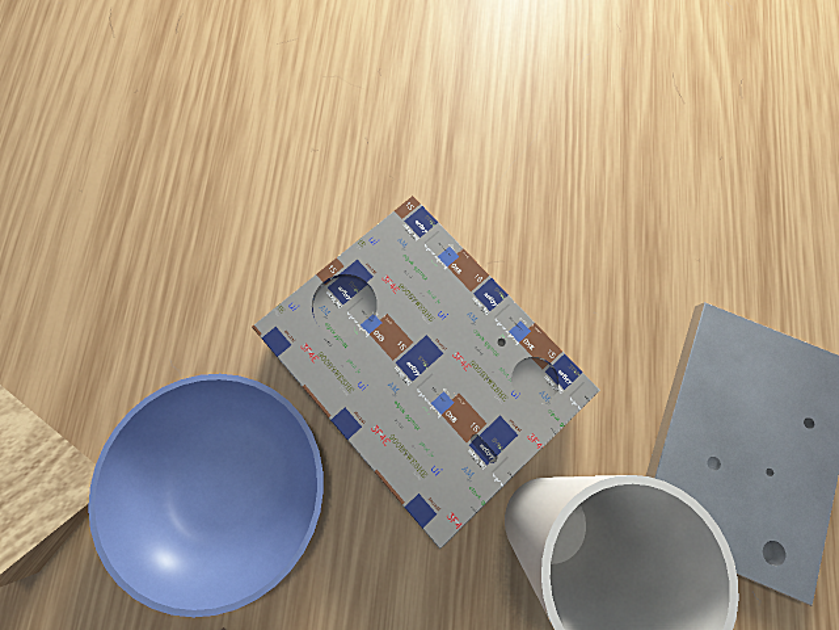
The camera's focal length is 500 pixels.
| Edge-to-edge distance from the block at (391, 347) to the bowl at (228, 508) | 1.0 cm |
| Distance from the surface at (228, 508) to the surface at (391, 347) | 12.5 cm |
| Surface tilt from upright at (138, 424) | 24° |
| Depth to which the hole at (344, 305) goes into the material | 0.4 cm |
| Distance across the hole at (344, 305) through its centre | 3.4 cm |
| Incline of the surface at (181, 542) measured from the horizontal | 28° |
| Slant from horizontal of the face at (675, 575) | 85° |
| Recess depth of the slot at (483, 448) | 0.3 cm |
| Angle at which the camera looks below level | 77° |
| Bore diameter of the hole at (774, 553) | 1.3 cm |
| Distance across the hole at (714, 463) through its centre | 0.8 cm |
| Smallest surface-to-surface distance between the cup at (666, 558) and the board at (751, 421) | 2.2 cm |
